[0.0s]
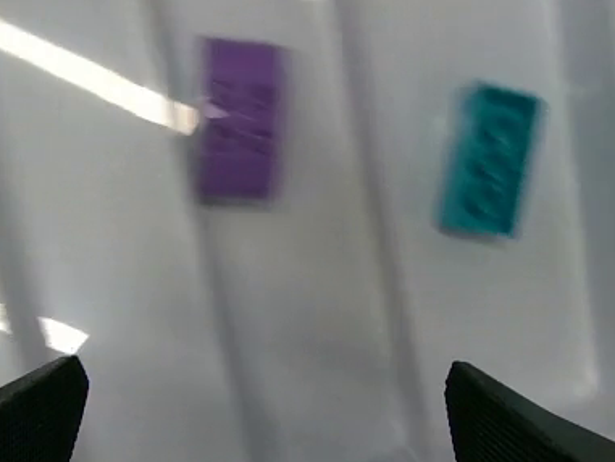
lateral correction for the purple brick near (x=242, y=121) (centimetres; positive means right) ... -1.3
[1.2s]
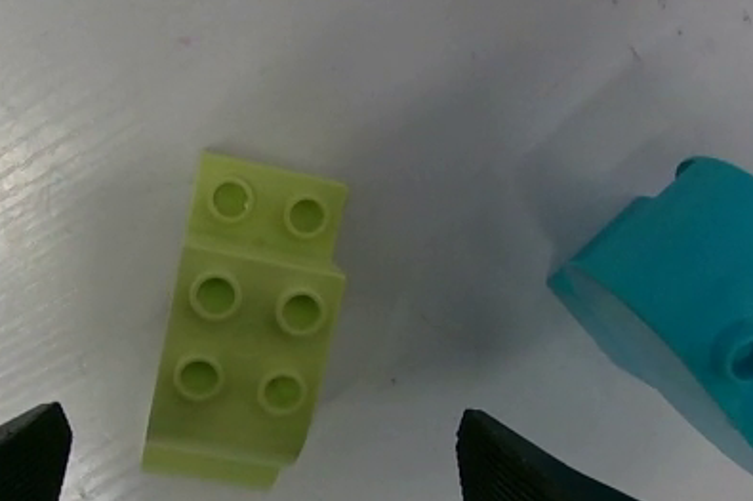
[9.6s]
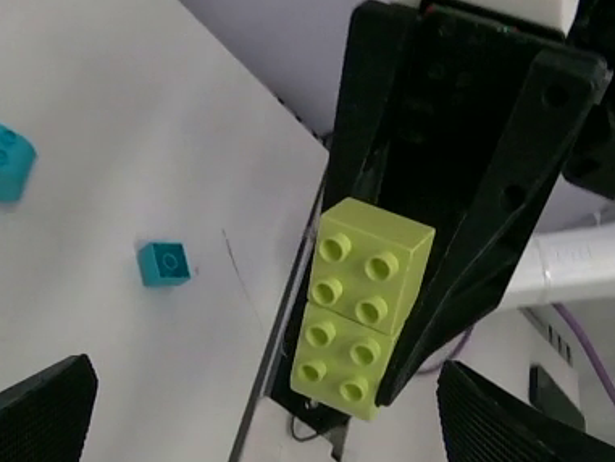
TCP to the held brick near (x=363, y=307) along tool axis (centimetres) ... 4.0
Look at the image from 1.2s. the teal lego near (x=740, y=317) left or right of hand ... right
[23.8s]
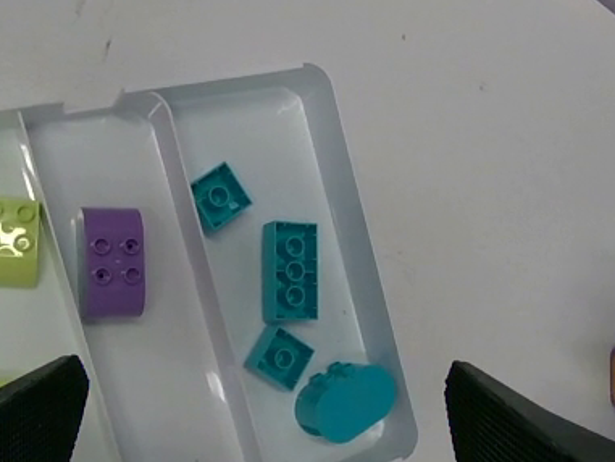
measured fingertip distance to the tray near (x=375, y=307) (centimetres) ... 29.1
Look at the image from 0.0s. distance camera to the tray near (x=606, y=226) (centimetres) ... 30.6
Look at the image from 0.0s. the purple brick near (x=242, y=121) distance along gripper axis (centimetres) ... 12.1
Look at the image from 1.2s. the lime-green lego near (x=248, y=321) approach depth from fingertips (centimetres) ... 0.7
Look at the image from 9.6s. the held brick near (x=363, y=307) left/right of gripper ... right
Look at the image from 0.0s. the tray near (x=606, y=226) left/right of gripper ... right
